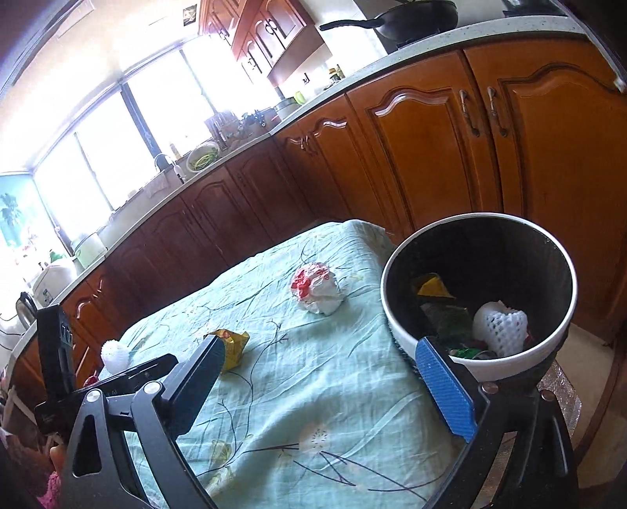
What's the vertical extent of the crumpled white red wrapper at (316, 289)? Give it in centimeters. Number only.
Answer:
4.7
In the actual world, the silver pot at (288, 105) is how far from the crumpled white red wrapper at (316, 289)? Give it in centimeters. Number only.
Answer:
164.9
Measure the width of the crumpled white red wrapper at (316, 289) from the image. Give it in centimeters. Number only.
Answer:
5.2
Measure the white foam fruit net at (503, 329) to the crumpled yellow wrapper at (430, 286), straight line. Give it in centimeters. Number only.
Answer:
9.3
